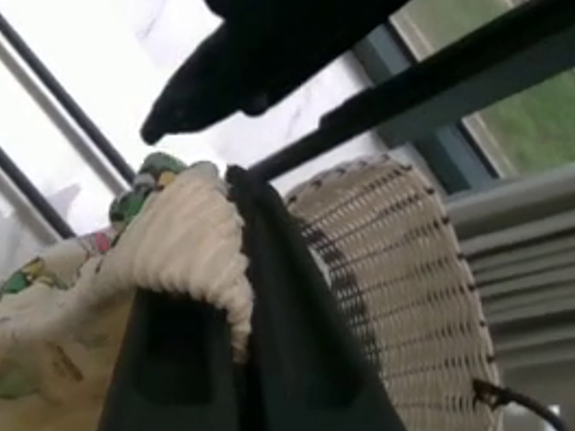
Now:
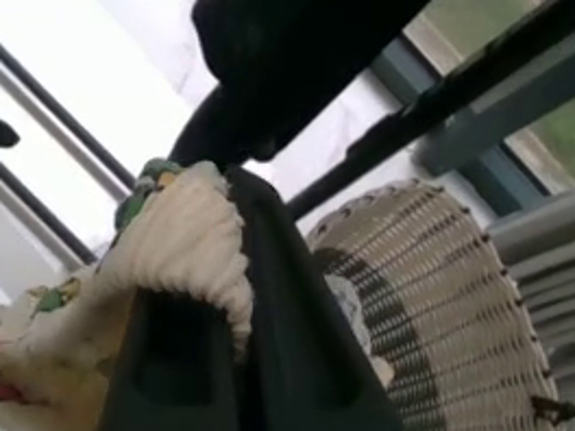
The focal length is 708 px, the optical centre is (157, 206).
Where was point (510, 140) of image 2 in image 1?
[467, 120]
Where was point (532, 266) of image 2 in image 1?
[475, 246]
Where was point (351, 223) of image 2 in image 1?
[319, 194]
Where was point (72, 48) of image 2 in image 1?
out of view
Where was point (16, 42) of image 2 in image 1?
out of view
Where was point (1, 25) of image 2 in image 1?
out of view
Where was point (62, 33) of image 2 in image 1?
out of view
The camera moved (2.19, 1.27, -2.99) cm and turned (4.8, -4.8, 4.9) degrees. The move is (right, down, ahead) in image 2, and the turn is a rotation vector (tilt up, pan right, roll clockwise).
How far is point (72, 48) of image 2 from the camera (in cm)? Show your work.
In image 1: out of view, so can't triangulate
Depth ≈ 113.6 cm
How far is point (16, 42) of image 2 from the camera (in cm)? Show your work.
In image 1: out of view, so can't triangulate
Depth ≈ 109.4 cm
